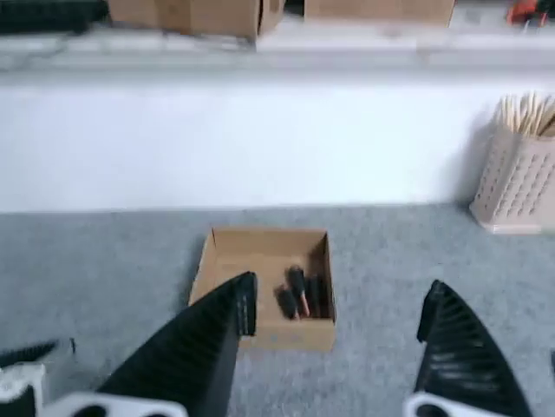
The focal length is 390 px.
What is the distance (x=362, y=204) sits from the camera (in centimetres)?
61.8

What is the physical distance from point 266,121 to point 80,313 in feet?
1.090

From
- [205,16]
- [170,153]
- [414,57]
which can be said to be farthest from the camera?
[170,153]

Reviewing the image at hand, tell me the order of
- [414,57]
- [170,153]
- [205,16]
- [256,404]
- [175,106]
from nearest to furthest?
[256,404], [205,16], [414,57], [175,106], [170,153]

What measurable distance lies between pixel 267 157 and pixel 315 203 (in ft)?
0.366

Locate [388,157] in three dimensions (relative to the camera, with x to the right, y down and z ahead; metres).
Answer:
(0.151, -0.076, 0.581)

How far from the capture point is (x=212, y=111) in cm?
52.1

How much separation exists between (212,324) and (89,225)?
559 millimetres

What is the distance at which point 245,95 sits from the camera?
51.0 centimetres

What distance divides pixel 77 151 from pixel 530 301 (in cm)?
62.0

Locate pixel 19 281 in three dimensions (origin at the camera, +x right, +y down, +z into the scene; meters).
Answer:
(-0.343, 0.092, 0.501)

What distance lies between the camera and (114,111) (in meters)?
0.516

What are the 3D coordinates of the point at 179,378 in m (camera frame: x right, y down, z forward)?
(-0.022, 0.035, 0.081)

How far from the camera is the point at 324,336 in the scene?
404 millimetres

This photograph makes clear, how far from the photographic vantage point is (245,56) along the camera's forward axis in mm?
456

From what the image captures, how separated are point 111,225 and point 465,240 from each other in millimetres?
514

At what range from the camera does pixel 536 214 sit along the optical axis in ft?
1.832

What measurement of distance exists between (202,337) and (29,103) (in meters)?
0.541

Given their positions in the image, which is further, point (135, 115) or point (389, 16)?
point (135, 115)

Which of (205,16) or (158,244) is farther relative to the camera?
(158,244)

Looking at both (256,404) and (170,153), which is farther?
(170,153)

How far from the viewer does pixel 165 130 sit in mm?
536

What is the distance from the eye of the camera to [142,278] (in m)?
0.503
